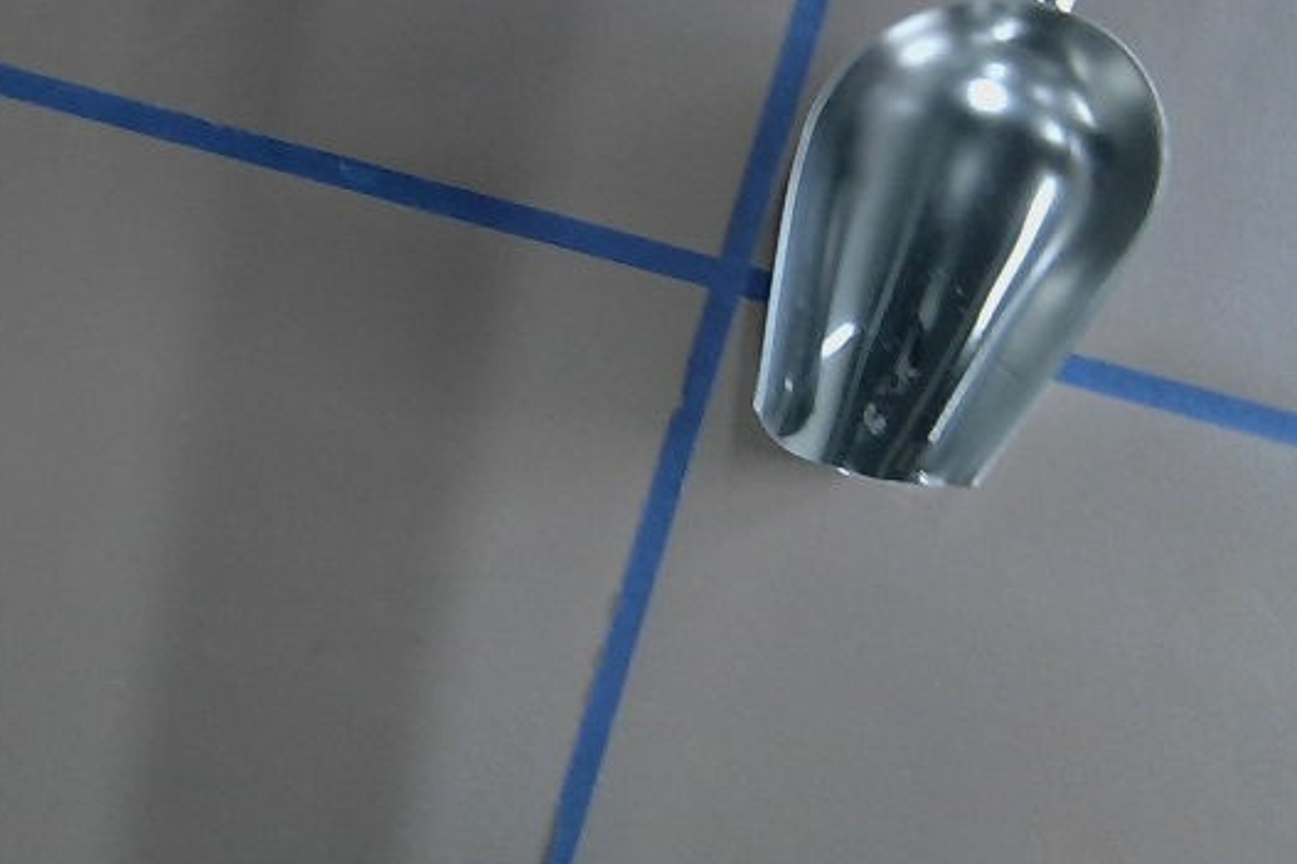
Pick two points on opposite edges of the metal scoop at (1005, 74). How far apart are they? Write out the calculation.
Real size ~ 7.9 cm
Endpoints: (907, 20), (1163, 162)
Size in pixels = sqrt((1163 - 907)**2 + (162 - 20)**2) = 293 px
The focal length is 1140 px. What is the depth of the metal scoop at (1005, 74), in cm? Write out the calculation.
Depth = focal length * real size / size in pixels = 1140 * 7.9 / 293 = 30.7 cm
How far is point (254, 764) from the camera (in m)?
0.37
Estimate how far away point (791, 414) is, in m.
0.34
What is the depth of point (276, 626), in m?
0.37
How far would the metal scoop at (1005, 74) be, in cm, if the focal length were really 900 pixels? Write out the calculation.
Depth = focal length * real size / size in pixels = 900 * 7.9 / 293 = 24.3 cm
